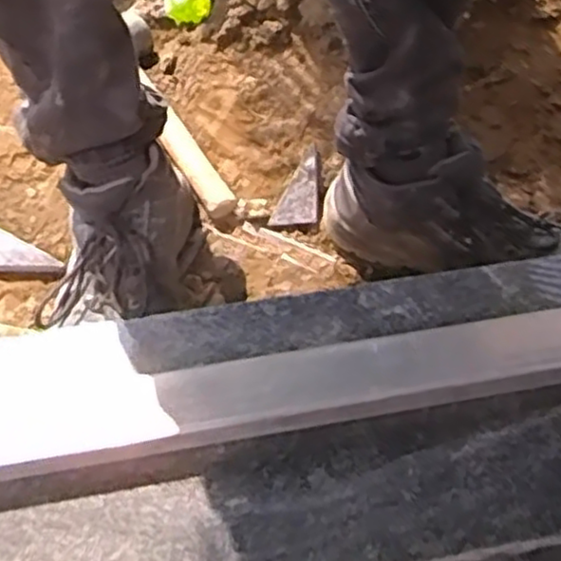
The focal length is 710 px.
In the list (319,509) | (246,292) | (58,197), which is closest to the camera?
(319,509)

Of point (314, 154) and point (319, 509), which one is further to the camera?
point (314, 154)

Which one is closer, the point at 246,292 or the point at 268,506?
the point at 268,506

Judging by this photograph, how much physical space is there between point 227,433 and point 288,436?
36 millimetres

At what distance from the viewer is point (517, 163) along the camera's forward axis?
30.30 inches

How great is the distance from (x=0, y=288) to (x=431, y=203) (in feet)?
1.45

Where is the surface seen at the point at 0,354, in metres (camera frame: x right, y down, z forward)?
(-0.176, 0.043, 0.494)

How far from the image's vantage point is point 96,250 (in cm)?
65.8

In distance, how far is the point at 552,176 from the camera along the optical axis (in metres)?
0.78

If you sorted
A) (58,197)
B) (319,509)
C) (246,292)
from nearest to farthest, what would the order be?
(319,509) → (246,292) → (58,197)

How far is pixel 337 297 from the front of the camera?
0.49 meters

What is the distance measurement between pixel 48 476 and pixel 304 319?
170 millimetres

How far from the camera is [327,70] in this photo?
74.6 centimetres

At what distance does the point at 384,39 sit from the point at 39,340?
315mm

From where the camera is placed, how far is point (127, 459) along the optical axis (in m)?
0.44

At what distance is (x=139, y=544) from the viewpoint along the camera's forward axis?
428 millimetres

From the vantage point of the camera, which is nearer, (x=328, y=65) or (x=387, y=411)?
(x=387, y=411)

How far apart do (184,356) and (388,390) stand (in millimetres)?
136

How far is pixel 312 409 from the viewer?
1.396ft

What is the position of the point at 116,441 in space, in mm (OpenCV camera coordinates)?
(-92, 89, 448)

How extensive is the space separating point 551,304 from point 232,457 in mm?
219

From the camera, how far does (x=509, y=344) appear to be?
0.44 m

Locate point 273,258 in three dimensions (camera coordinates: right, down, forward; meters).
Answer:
(-0.005, -0.025, 0.753)
